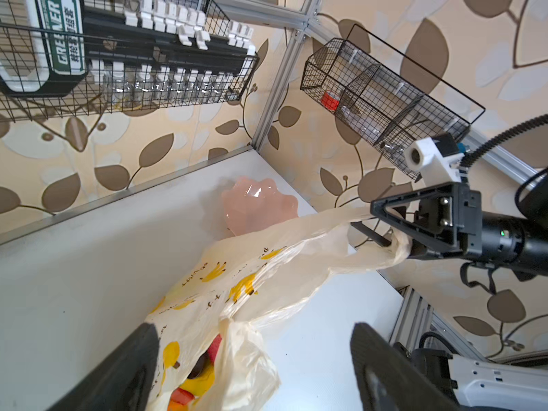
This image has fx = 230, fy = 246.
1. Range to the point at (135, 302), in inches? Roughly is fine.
In this image, the depth of the point at (135, 302) is roughly 17 inches.
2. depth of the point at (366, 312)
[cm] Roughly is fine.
The point at (366, 312) sits 65 centimetres from the camera.
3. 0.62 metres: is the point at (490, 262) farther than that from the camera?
No
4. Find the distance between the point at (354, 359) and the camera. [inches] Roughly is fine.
The point at (354, 359) is at a depth of 4 inches.
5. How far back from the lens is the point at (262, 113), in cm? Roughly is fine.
The camera sees the point at (262, 113) at a depth of 86 centimetres.
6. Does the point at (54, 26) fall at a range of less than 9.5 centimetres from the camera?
No
